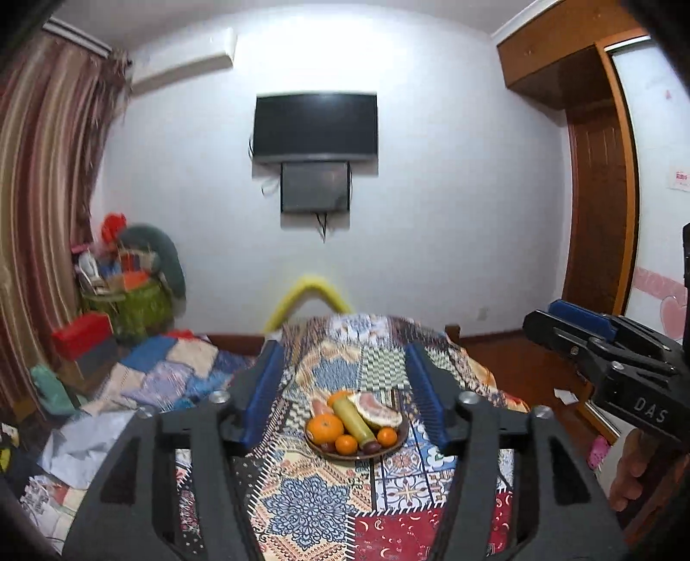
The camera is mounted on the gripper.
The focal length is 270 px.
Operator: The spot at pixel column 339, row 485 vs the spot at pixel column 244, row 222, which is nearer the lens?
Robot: The spot at pixel column 339, row 485
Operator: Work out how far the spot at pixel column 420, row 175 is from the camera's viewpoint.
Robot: About 1.51 m
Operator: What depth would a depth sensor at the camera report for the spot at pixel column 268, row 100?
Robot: About 1.26 m
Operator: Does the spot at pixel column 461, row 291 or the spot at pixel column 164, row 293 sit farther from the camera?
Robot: The spot at pixel column 461, row 291
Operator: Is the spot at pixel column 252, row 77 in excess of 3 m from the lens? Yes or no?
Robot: No
